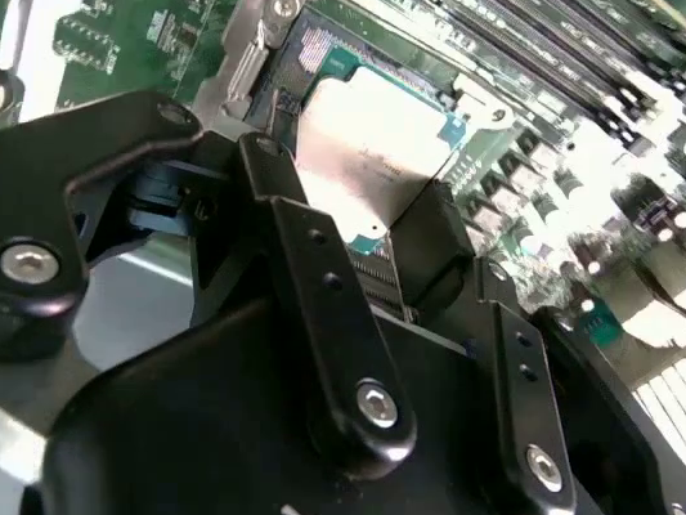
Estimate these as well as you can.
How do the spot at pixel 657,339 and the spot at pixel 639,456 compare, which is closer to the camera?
The spot at pixel 639,456
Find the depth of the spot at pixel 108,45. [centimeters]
Approx. 16.2 cm
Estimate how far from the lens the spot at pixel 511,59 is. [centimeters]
Approx. 17.0 cm
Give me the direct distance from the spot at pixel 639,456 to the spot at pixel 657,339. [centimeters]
Approx. 13.4 cm
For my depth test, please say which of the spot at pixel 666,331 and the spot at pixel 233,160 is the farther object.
The spot at pixel 666,331
